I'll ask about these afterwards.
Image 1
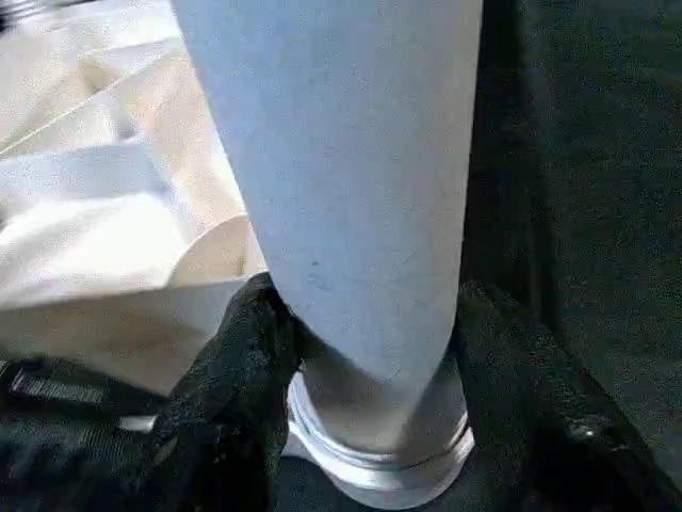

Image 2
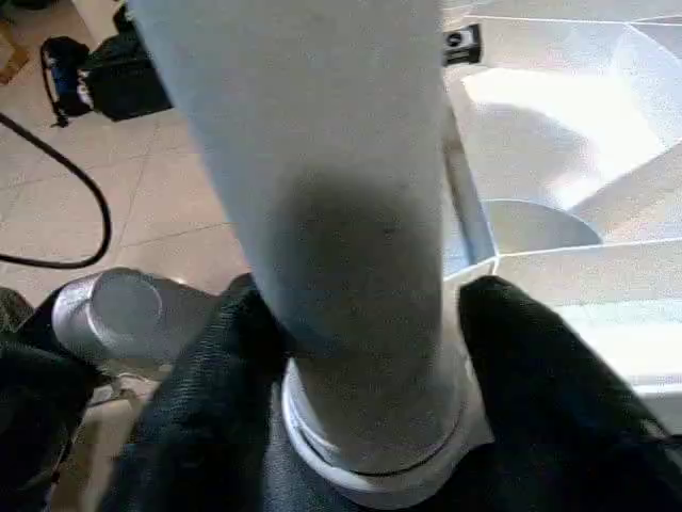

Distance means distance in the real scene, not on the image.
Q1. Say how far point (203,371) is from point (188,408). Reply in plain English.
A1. I get 8 millimetres.

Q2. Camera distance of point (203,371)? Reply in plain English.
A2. Estimated at 75 millimetres.

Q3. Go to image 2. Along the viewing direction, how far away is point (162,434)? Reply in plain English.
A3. About 65 millimetres from the camera.

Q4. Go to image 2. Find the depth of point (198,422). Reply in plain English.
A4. Maybe 67 millimetres.

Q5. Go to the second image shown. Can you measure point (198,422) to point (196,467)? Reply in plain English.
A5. They're about 7 millimetres apart.

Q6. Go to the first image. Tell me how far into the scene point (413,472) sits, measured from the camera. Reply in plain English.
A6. 117 millimetres.

